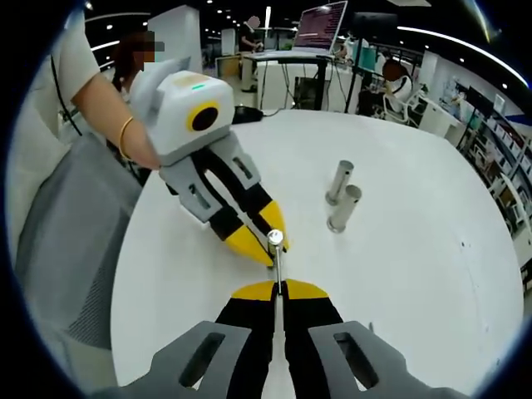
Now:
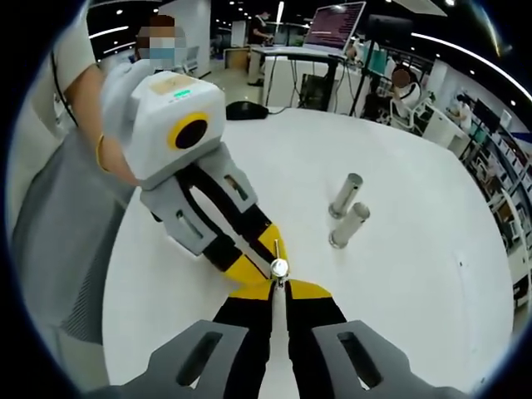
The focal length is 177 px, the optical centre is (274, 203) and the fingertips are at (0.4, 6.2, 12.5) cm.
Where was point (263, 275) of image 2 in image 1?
[261, 246]
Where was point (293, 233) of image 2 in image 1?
[294, 221]
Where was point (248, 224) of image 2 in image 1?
[251, 199]
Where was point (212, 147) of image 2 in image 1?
[222, 135]
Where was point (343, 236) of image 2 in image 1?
[341, 220]
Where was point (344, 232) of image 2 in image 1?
[341, 216]
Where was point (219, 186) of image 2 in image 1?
[228, 167]
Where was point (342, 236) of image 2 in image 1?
[340, 221]
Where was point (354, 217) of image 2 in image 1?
[348, 198]
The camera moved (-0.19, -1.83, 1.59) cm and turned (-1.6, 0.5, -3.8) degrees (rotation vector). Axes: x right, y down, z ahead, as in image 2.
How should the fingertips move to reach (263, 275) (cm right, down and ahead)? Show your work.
Match in image 1: (261, 246)
Lens distortion: too large to triangulate
Estimated depth: about 13.1 cm
Right of the camera: about -0.9 cm
Down from the camera: about 5.7 cm
Offset = (right, down, depth) - fingertips = (-0.9, 5.7, 13.1) - (0.4, 6.2, 12.5) = (-1.3, -0.5, 0.6) cm
Between the fingers? maybe
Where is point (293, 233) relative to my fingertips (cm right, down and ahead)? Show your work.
Match in image 1: (294, 221)
Lens distortion: small
Corrected for the turn = (294, 221) rotated by (1.6, -0.5, 3.8) degrees = (291, 217)
Shift in y = 217 - 233 = -16 px
Pixels from centre = 217 - 203 = 14 px
Depth = (focal length * move down - pixels from centre * move ahead) / shift = (177 * (-1.83) - 14 * 1.59) / (-16) = (-323.91 - 22.26) / (-16) = -346.17 / (-16) = 21.6 cm
Right of the camera: about 2.5 cm
Down from the camera: about 3.8 cm
Offset = (right, down, depth) - fingertips = (2.5, 3.8, 21.6) - (0.4, 6.2, 12.5) = (2.1, -2.4, 9.1) cm
Between the fingers? no
